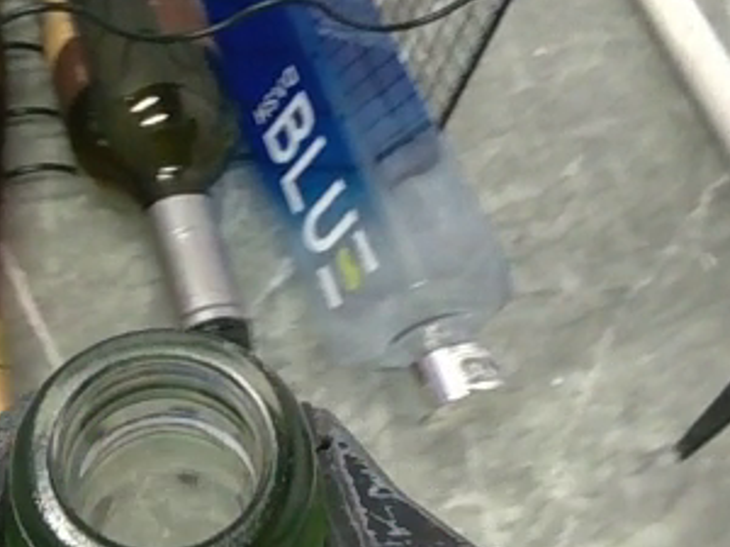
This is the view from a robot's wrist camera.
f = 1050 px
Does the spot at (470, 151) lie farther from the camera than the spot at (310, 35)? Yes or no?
yes
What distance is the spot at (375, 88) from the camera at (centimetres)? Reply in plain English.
I'd estimate 45.5 cm.
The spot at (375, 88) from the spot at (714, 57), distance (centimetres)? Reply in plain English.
Approximately 26.1 cm.
